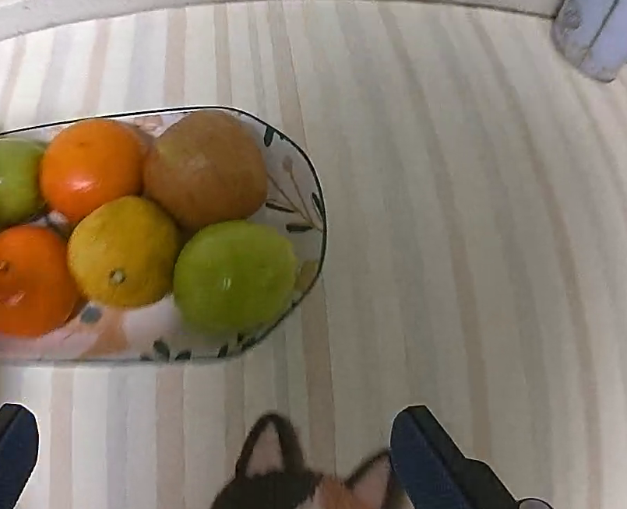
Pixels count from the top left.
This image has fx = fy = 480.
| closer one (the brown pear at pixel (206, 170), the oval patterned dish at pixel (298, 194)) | brown pear |
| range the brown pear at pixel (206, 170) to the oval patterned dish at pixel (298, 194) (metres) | 0.06 |
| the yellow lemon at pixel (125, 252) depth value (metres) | 0.21 |
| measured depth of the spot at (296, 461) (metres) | 0.24 |
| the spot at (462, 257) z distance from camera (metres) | 0.30 |
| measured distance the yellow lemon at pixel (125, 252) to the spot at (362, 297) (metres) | 0.14 |
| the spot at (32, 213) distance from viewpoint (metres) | 0.25 |
